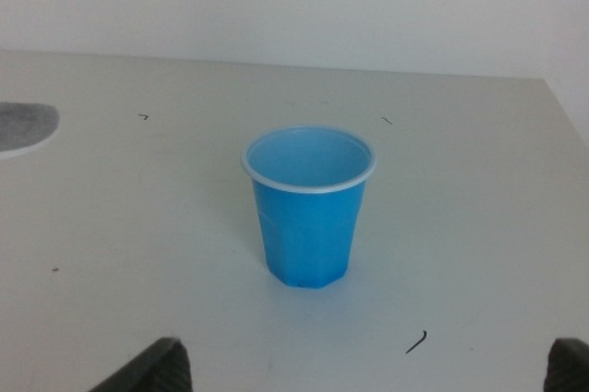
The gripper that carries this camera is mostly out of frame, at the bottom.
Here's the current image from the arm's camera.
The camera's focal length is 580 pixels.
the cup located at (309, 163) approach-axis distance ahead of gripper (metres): 0.24
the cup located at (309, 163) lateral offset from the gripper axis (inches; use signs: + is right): -1
